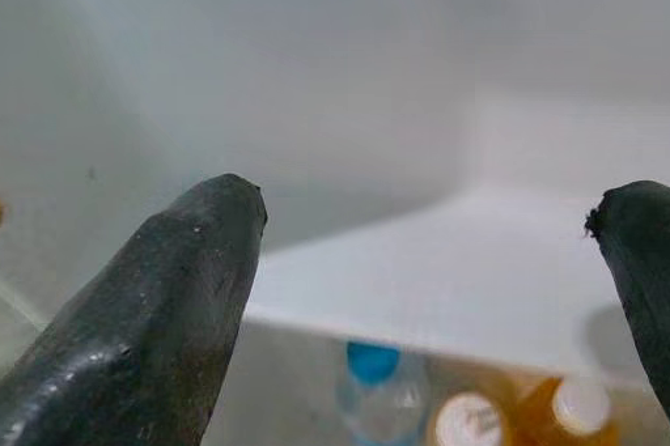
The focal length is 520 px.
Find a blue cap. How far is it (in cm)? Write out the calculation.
Pixel: (372, 362)
Endpoints: (348, 361), (395, 368)
Size in pixels = √((395 - 348)² + (368 - 361)²) = 48 px
Physical size ≈ 2.8 cm
Distance from the camera = focal length × physical size / size in pixels = 520 × 2.8 / 48 = 30.3 cm
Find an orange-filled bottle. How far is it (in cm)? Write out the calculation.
Pixel: (564, 430)
Endpoints: (514, 434), (617, 434)
Size in pixels = 617 - 514 = 103 px
Physical size ≈ 6.0 cm
Distance from the camera = focal length × physical size / size in pixels = 520 × 6.0 / 103 = 30.3 cm
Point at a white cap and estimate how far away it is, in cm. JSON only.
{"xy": [467, 425], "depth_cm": 32.0}
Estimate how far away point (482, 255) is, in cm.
21.6
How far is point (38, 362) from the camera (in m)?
0.054
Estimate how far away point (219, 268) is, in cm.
7.4
